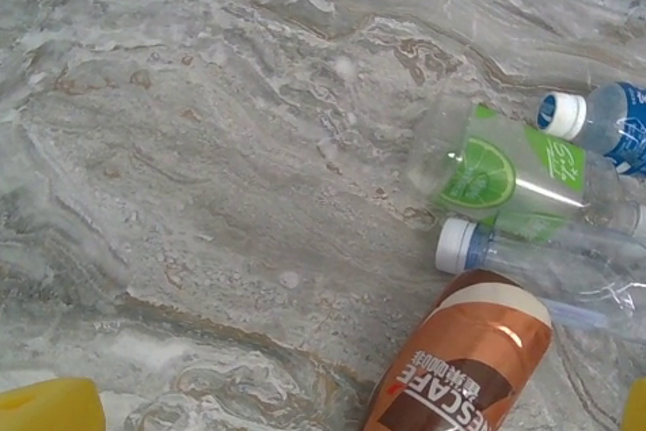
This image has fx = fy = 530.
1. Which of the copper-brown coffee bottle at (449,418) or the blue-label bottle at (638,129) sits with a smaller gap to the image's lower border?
the copper-brown coffee bottle
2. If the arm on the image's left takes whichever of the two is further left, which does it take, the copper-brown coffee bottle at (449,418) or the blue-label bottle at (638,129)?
the copper-brown coffee bottle
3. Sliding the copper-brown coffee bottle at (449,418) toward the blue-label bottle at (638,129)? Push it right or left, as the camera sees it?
right
